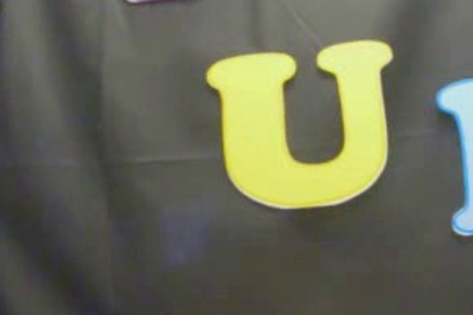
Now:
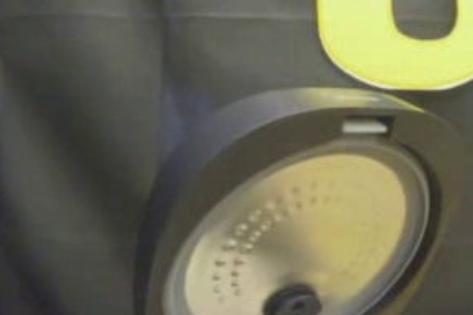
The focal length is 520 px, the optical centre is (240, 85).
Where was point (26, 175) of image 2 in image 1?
[17, 288]
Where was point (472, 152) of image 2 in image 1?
[381, 250]
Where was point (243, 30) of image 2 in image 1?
[168, 170]
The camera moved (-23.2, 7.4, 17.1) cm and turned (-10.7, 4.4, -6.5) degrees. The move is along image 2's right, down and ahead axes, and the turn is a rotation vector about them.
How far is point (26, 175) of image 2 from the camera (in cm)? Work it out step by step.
Match in image 1: (17, 288)
Lens distortion: too large to triangulate
Estimated depth ≈ 82.8 cm
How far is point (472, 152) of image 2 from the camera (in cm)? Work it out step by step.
Match in image 1: (381, 250)
Lens distortion: too large to triangulate
Estimated depth ≈ 78.0 cm
